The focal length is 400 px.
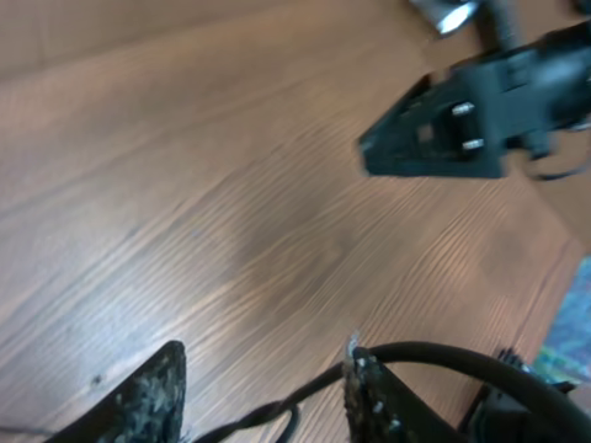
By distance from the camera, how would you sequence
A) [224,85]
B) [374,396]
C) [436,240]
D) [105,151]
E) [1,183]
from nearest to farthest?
[374,396], [1,183], [105,151], [224,85], [436,240]

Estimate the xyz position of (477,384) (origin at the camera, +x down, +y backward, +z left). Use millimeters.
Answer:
(251, -628, -278)

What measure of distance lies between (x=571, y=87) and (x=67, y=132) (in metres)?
0.518

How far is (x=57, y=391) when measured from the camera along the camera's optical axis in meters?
0.384

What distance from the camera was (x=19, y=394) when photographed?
36.8 cm

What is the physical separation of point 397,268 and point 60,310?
1.562ft

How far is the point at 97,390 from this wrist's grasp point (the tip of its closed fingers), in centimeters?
39.1

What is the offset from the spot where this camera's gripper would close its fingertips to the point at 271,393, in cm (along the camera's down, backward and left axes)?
(17.4, -38.6, 2.3)

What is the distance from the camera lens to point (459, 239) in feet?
2.439

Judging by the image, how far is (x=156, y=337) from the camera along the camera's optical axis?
446 mm

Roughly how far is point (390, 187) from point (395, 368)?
0.305m

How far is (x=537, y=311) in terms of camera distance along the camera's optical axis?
0.763 meters

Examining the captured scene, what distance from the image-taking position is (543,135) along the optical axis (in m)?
0.233

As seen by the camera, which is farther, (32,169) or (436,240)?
(436,240)

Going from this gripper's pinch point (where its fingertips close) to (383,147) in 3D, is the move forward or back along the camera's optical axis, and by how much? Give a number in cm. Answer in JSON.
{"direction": "forward", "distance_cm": 15.3}

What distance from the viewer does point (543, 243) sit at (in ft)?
2.816

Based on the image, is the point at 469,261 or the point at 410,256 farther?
the point at 469,261

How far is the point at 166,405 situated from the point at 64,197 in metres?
0.462

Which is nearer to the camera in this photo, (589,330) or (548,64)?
(548,64)

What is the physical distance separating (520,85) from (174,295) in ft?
1.316

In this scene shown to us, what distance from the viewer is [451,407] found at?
590 mm

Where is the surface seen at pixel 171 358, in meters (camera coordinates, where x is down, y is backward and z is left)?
(0.028, -0.081, 0.026)

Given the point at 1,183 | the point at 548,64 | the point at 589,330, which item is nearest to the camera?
the point at 548,64

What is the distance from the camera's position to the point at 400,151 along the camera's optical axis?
0.811 feet

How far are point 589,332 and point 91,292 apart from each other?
1.137 meters

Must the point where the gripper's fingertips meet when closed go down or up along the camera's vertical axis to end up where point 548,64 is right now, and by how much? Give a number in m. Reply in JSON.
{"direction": "up", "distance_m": 0.126}

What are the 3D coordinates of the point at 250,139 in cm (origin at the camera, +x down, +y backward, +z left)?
(-12.7, -61.7, 7.0)
